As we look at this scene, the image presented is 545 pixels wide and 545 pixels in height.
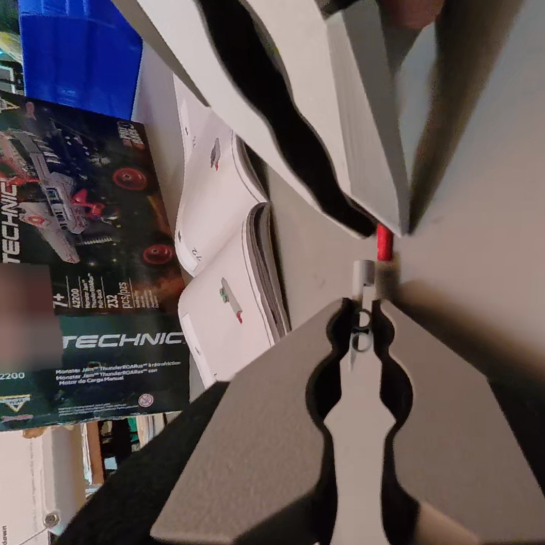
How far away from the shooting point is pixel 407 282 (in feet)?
0.455

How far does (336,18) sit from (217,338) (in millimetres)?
207

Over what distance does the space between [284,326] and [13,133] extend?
35.6 centimetres

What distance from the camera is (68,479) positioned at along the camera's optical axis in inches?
15.21

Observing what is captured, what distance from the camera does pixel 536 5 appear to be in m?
0.104

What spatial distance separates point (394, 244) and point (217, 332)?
0.156 m

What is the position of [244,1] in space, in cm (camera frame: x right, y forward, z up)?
(-0.4, 11.4, 6.1)

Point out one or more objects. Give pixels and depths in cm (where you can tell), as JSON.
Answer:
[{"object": "small grey lego connector", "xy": [364, 281], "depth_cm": 14.1}, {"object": "blue bin", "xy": [67, 14]}, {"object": "lego box", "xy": [78, 260], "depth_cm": 37.6}, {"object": "red axle", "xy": [383, 244], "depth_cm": 14.5}]

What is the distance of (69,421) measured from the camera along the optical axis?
0.350 m

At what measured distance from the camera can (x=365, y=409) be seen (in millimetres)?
156

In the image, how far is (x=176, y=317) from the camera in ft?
1.222

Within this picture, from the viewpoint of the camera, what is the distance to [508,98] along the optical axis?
0.109 meters

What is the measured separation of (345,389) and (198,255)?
0.178 meters

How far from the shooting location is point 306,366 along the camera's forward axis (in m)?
0.099

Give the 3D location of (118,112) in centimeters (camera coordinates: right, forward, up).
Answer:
(-17.5, 59.7, 18.1)
